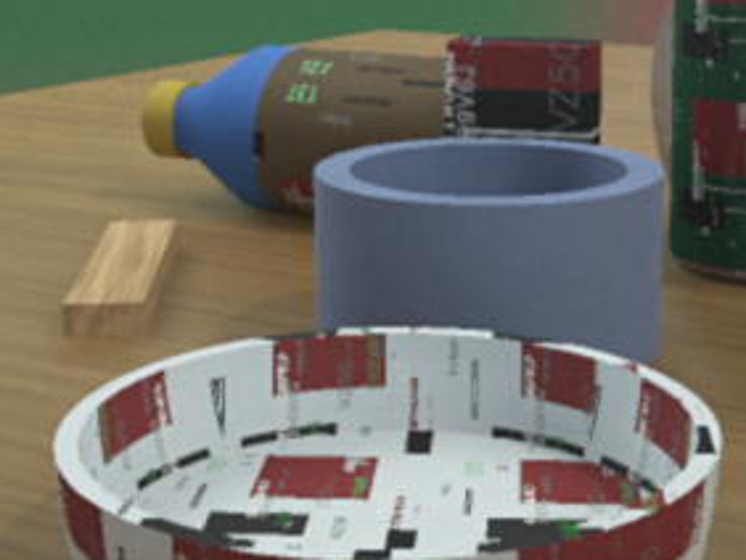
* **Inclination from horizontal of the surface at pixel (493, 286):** 90 degrees
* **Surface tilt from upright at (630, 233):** 0 degrees
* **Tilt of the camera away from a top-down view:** 75 degrees
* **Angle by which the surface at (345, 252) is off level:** 90 degrees
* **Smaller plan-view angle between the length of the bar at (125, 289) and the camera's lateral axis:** 89 degrees
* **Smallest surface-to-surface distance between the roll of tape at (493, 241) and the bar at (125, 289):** 4.9 centimetres
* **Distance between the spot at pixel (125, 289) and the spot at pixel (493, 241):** 12.5 centimetres
